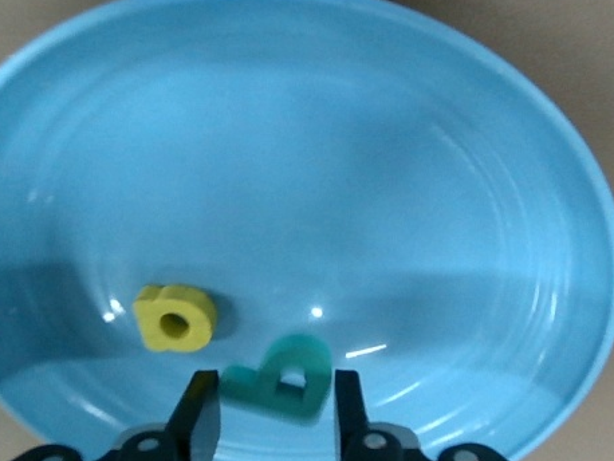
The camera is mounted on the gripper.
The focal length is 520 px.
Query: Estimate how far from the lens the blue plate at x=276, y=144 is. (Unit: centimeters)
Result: 14.4 cm
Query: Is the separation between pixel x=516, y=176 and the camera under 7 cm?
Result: no
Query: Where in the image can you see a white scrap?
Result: white scrap not visible
